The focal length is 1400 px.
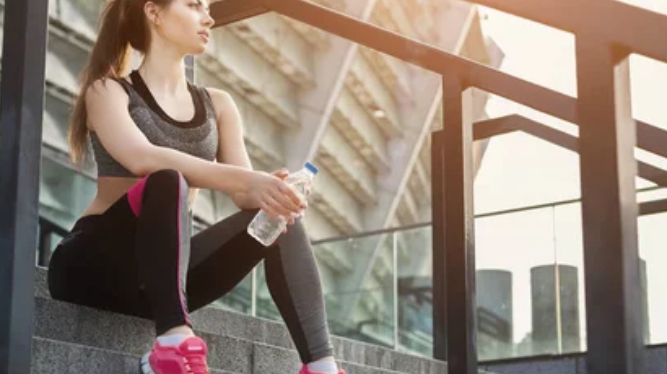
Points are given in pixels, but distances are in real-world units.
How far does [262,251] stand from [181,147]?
30 centimetres

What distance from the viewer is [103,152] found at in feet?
9.63

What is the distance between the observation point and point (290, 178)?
9.26ft

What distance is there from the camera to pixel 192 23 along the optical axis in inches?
124

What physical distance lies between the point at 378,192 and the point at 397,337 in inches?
538

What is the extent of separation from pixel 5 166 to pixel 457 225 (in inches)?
45.6

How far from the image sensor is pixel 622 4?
1.66m

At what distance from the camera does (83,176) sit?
346 inches

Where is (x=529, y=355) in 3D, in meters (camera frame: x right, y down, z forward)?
(0.91, 0.79, 6.50)

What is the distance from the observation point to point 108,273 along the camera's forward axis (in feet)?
9.05

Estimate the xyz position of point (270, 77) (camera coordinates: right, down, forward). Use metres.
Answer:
(-0.75, -1.32, 16.78)

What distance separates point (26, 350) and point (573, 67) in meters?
0.79

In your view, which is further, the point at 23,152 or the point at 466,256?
the point at 466,256

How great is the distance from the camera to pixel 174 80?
3140 mm

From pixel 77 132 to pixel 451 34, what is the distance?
17978mm

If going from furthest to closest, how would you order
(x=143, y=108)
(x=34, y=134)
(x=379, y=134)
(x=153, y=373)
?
1. (x=379, y=134)
2. (x=143, y=108)
3. (x=153, y=373)
4. (x=34, y=134)

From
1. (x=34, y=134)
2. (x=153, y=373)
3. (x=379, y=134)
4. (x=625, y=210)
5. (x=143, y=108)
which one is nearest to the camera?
(x=625, y=210)

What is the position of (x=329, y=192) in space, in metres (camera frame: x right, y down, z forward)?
(-0.06, 0.08, 19.27)

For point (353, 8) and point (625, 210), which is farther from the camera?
point (353, 8)

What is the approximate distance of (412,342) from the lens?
22.8ft

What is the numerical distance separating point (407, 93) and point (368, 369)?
17.5 metres

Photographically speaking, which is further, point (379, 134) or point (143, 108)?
point (379, 134)

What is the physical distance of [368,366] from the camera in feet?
12.2
